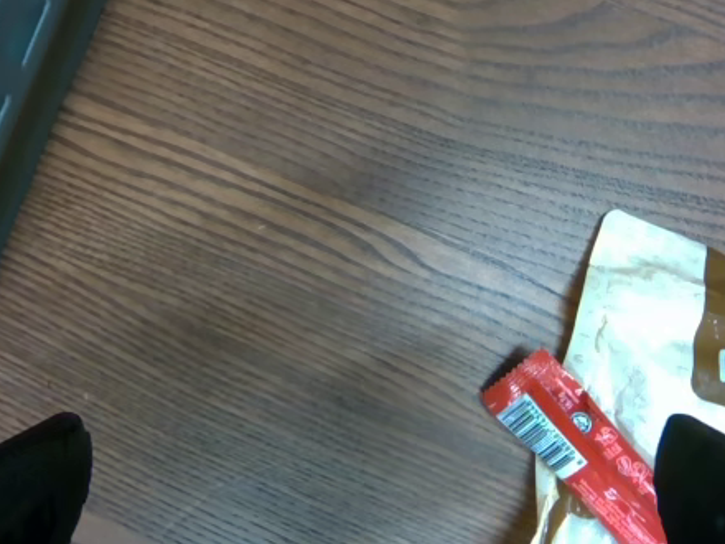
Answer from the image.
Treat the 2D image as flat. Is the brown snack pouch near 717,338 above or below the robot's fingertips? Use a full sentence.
The brown snack pouch near 717,338 appears above the robot's fingertips in the 2D image.
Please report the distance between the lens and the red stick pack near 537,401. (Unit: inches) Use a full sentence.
The scene depth at the red stick pack is 8.1 in.
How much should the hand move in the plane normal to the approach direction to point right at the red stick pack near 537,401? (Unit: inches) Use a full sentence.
To line the gripper up with the red stick pack near 537,401 in its own frame, it should move 2.6 in to the right and 2.7 in down.
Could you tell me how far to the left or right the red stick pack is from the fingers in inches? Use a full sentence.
The arm's lateral step to align the jaws with the red stick pack is 2.6 in to the right.
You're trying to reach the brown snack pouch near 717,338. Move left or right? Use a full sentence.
To reach the brown snack pouch near 717,338, the hand has to go right.
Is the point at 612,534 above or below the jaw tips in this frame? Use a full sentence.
The point at 612,534 appears below the jaw tips in the frame.
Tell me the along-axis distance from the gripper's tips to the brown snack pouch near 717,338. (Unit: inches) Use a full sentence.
Along the gripper's pointing direction, the brown snack pouch near 717,338 lies ahead of the fingertips by 3.8 in.
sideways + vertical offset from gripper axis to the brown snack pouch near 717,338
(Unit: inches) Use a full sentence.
The alignment correction needed for the brown snack pouch near 717,338 in the gripper's own frame is 5.3 in to the right and 1.7 in down.
